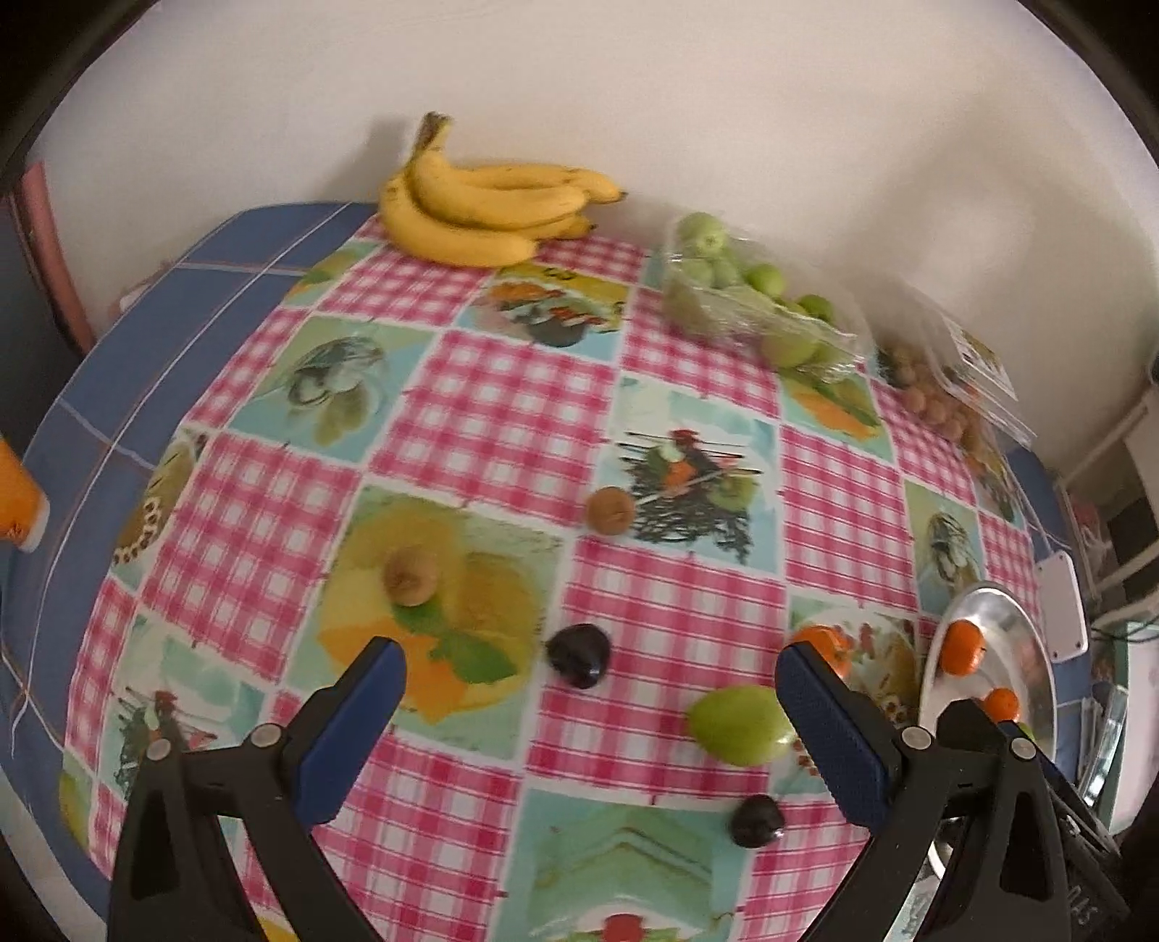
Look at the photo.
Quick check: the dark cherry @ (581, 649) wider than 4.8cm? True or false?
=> false
